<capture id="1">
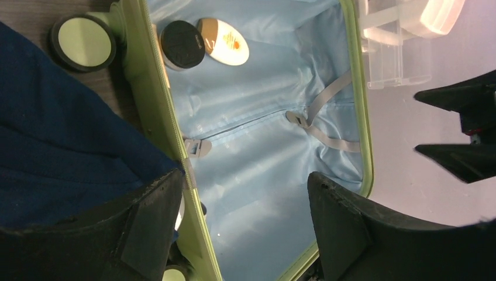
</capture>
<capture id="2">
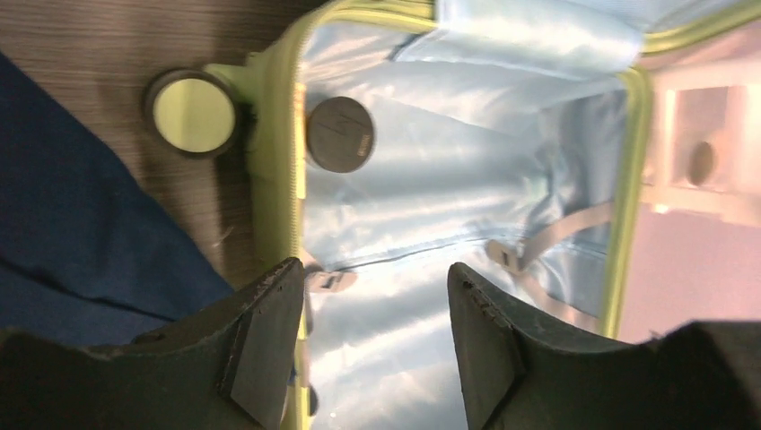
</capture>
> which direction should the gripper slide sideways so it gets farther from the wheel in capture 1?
Right.
